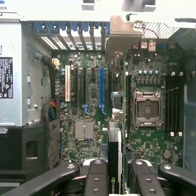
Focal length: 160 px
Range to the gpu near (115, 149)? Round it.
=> 12 cm
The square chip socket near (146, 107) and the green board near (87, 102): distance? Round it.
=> 15 cm
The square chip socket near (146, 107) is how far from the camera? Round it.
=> 39 cm
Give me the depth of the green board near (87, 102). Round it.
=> 40 cm
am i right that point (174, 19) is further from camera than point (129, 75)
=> No
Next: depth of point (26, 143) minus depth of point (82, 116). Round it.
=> -13 cm
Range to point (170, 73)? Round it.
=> 39 cm
